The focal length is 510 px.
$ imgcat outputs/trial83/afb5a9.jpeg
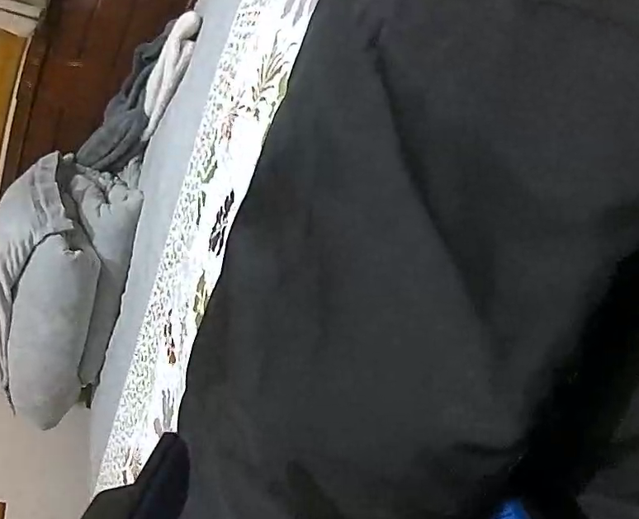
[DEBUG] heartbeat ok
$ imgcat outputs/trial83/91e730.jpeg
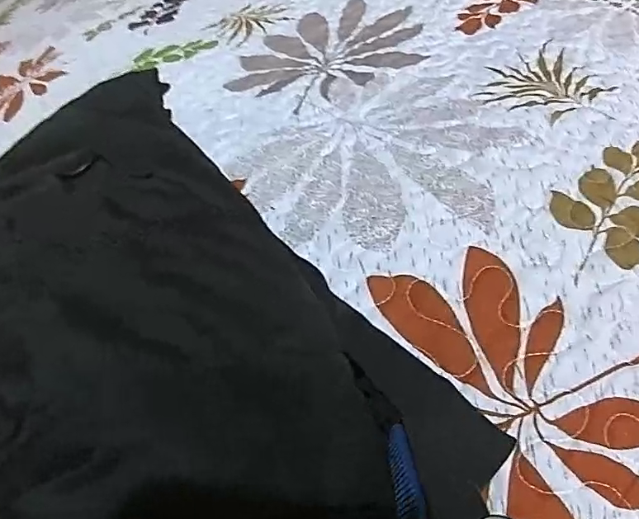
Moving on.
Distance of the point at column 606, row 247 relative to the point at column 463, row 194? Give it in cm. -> 7.3 centimetres.
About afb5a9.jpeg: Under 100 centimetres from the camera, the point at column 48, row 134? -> No.
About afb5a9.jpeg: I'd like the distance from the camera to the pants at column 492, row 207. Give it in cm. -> 8.8 centimetres.
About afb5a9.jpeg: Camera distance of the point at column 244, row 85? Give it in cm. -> 50.3 centimetres.
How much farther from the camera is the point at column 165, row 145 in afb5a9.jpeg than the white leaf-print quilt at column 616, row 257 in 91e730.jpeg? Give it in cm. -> 95.2 centimetres.
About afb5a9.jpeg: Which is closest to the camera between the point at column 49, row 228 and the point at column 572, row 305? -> The point at column 572, row 305.
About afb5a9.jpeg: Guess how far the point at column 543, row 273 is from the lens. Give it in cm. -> 7.8 centimetres.
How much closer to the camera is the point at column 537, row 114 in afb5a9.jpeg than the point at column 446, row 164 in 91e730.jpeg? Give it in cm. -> 17.1 centimetres.
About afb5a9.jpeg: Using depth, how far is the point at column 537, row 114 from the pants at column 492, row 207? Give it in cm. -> 1.9 centimetres.
